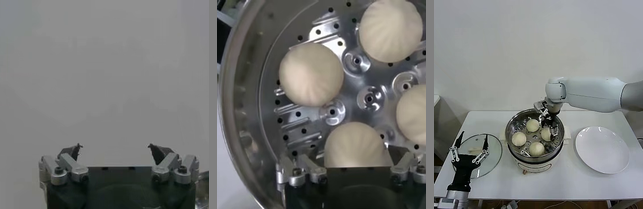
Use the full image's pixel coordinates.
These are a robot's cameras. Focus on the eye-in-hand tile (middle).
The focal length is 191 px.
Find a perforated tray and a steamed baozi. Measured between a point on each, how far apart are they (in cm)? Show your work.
Perforated tray: pixel (370, 95), depth ≈ 25.0 cm
Steamed baozi: pixel (355, 147), depth ≈ 23.1 cm
Gap across the image ≈ 6.8 cm
Depth gap = 25.0 - 23.1 = 1.9 cm
Straight-line distance = √(gap across the image² + depth gap²) = √(6.8² + 1.9²) = 7.1 cm
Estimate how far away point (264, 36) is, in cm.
21.6
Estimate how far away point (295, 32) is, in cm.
24.4
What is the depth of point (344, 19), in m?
0.25
